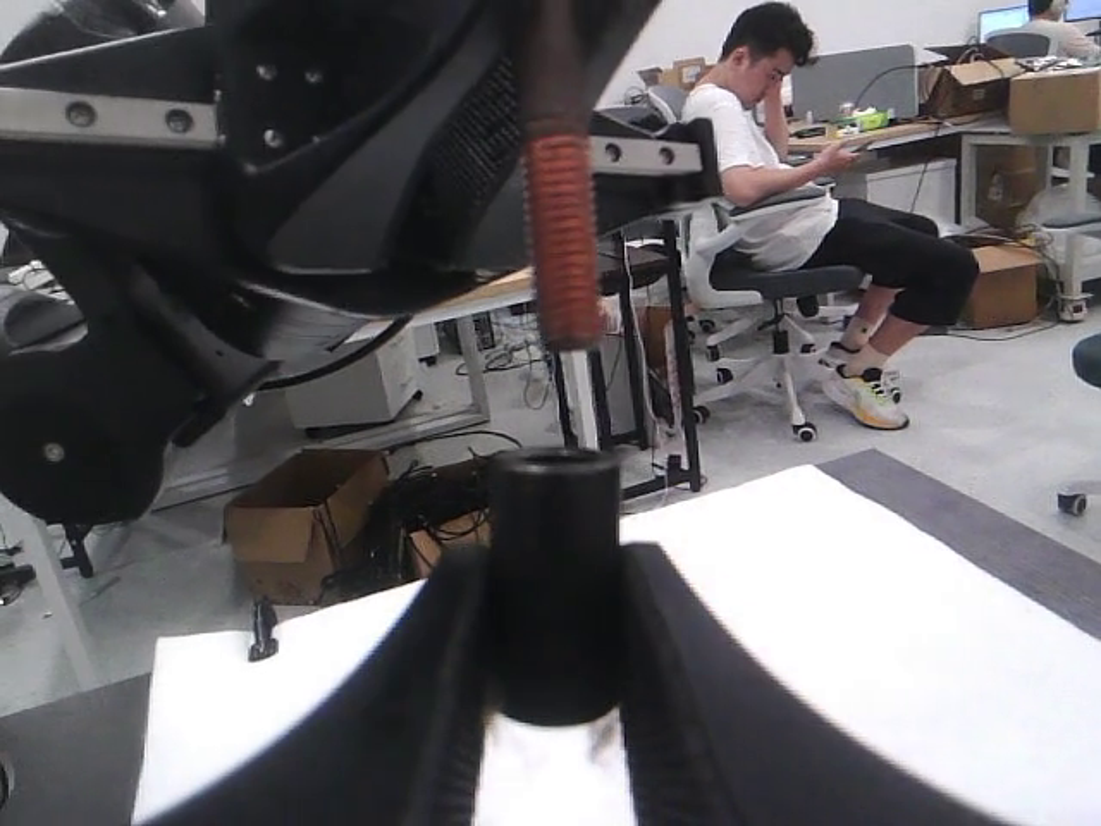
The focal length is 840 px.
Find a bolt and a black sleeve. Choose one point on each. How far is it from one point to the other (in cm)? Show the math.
Bolt: at (563, 224), depth ≈ 11.1 cm
Black sleeve: at (554, 517), depth ≈ 10.6 cm
Difference across the image ≈ 3.8 cm
Depth difference = 11.1 - 10.6 = 0.5 cm
Distance = √(difference across the image² + depth difference²) = √(3.8² + 0.5²) = 3.8 cm
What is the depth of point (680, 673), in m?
0.083
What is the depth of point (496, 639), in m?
0.109
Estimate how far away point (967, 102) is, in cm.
341.0
